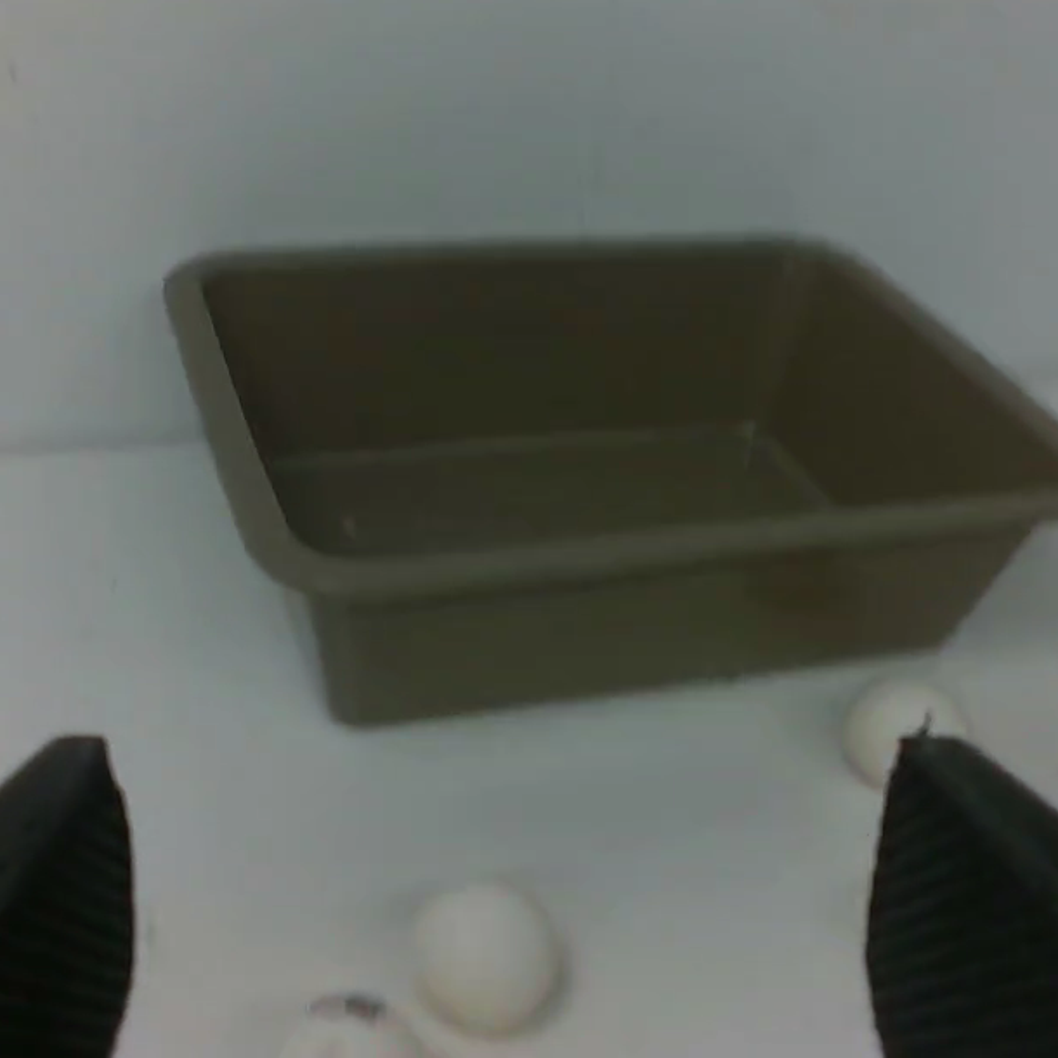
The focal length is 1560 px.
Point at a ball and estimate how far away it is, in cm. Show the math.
Location: (486, 939)
Opposite edges: (417, 960), (562, 960)
Apparent size = 562 - 417 = 145 px
Physical size: about 4.1 cm
Depth = focal length * physical size / apparent size = 1560 * 4.1 / 145 = 44.1 cm
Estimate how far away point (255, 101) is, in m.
0.605
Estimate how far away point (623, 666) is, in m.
0.543
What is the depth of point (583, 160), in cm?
66.8
